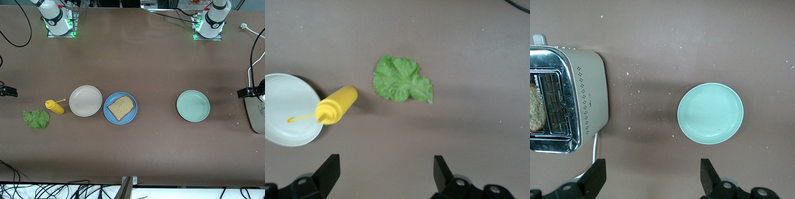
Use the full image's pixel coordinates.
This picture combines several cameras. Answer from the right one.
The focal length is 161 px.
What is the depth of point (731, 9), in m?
0.432
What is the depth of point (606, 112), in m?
0.505
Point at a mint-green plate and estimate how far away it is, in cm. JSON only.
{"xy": [710, 113], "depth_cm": 50.7}
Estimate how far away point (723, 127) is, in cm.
51.5
